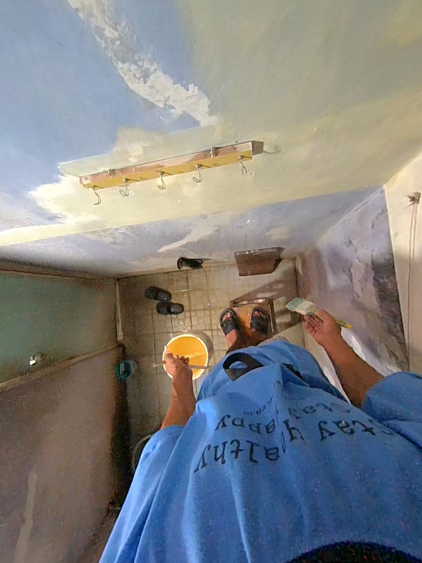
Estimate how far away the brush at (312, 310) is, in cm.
71.3
